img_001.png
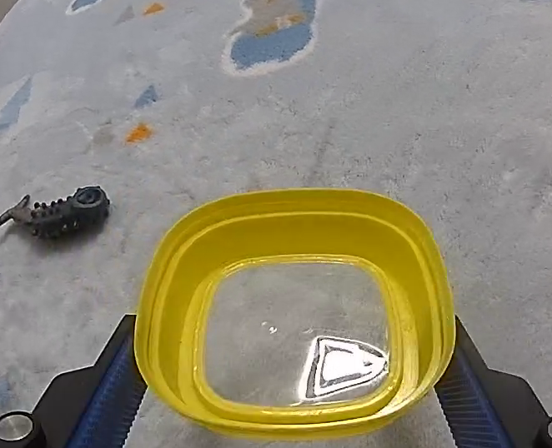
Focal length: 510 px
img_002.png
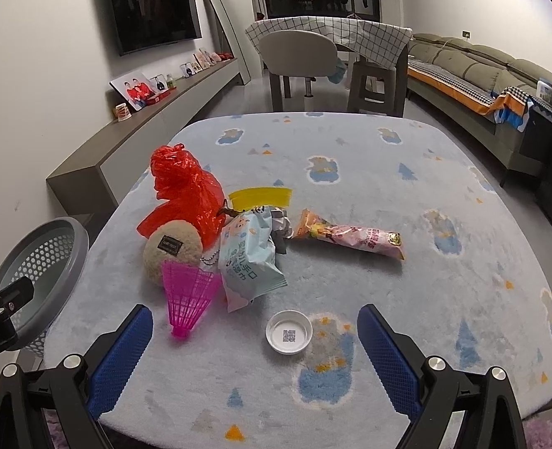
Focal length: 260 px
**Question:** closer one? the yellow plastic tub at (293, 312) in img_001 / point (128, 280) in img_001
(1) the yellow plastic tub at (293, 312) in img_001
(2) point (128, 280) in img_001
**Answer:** (1) the yellow plastic tub at (293, 312) in img_001

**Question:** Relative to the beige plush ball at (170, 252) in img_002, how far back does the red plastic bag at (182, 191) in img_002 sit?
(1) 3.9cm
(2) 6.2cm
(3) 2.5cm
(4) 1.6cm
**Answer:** (1) 3.9cm

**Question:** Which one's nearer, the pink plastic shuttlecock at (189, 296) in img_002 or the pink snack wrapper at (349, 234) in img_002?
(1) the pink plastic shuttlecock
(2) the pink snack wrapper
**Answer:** (1) the pink plastic shuttlecock

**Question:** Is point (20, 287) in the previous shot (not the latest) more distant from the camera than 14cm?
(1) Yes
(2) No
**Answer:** (1) Yes

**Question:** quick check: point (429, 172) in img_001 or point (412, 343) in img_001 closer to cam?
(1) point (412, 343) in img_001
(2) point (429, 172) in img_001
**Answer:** (1) point (412, 343) in img_001

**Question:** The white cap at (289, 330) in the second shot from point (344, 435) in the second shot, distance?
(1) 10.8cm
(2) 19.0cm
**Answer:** (1) 10.8cm

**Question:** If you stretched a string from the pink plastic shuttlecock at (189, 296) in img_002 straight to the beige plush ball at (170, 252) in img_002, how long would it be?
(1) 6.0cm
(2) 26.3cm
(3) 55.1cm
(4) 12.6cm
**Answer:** (1) 6.0cm

